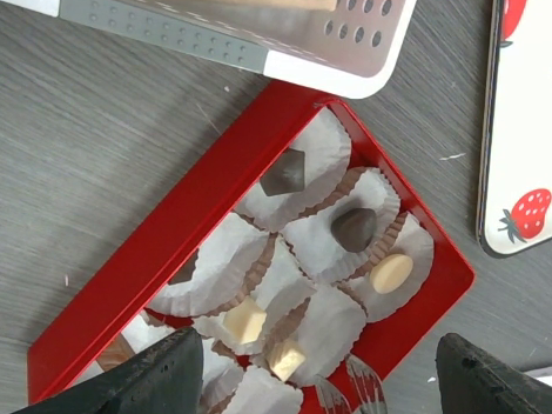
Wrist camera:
**Question:** If you stood in front of the camera looking at it, would the box at (x=152, y=254) be on your left?
a) no
b) yes
**Answer:** a

**Question:** Assuming grippers parked at each side edge of the image and the closer one picks things up, will the right gripper pick up the box at (x=152, y=254)?
a) no
b) yes
**Answer:** a

